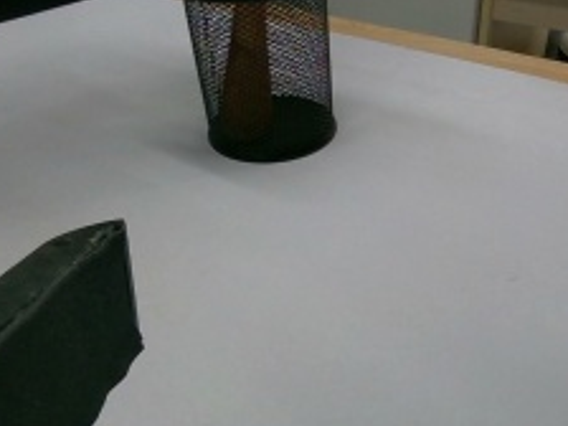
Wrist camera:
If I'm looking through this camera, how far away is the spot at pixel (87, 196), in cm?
31.9 cm.
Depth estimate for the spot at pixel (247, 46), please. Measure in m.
0.297 m.
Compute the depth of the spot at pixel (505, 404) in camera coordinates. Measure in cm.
18.6 cm.
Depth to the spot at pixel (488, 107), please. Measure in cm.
37.0 cm.
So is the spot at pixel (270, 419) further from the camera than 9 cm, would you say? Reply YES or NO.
YES.
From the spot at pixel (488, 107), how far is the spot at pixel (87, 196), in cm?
26.3 cm.
